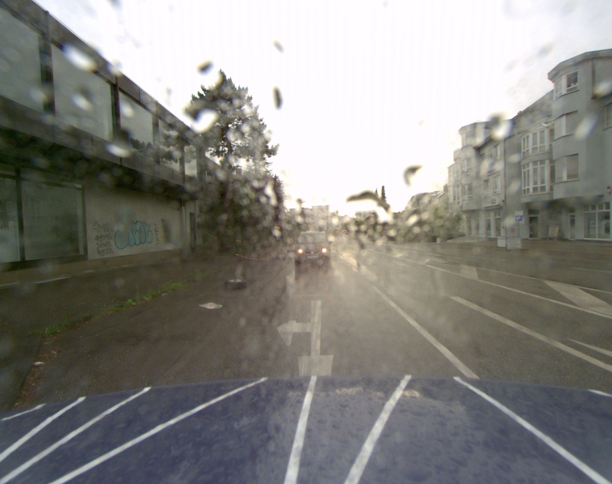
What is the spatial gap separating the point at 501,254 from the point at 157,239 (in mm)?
19750

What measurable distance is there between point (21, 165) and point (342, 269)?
35.3 ft

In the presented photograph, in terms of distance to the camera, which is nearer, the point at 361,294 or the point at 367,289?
the point at 361,294

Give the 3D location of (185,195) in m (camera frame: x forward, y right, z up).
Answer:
(15.74, -6.67, 2.58)

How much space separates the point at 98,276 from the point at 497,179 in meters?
30.1

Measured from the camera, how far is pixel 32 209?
399 inches

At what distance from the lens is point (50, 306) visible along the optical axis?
6308 mm

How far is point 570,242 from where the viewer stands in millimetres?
19502

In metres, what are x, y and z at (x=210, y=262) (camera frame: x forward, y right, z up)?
(15.60, -5.23, -1.13)

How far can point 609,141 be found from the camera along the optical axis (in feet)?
53.7

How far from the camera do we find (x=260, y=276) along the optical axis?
11.1 metres

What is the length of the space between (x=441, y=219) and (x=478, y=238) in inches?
344

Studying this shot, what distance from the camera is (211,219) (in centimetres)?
2181

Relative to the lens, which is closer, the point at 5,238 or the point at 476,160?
the point at 5,238

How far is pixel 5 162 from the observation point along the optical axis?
7.02 meters

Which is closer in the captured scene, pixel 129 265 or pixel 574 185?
pixel 129 265

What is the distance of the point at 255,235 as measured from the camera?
1094 inches

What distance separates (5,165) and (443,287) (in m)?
12.3

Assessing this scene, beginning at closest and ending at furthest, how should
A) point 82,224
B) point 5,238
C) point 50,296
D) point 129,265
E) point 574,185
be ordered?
point 50,296 < point 5,238 < point 82,224 < point 129,265 < point 574,185

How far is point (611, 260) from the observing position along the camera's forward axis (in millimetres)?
11277

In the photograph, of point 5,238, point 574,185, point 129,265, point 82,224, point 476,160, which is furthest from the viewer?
point 476,160

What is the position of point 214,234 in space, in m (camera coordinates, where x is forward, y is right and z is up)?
(20.00, -6.45, 0.56)

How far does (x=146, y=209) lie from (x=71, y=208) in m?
2.84
